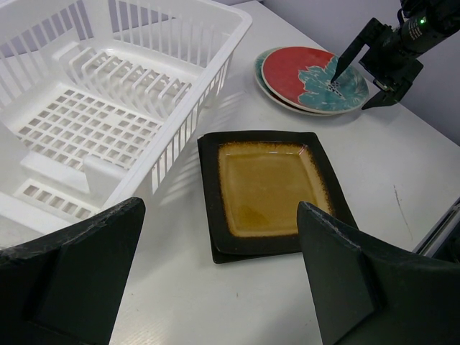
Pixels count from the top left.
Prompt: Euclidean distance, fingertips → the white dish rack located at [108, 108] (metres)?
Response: 0.40 m from the fingertips.

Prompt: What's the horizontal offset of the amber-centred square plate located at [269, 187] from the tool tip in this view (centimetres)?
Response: I'd say 6 cm to the right.

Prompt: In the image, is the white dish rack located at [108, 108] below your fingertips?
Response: No.

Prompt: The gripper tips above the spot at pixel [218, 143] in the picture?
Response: No.

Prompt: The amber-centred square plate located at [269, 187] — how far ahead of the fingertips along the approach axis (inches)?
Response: Around 7 in forward.

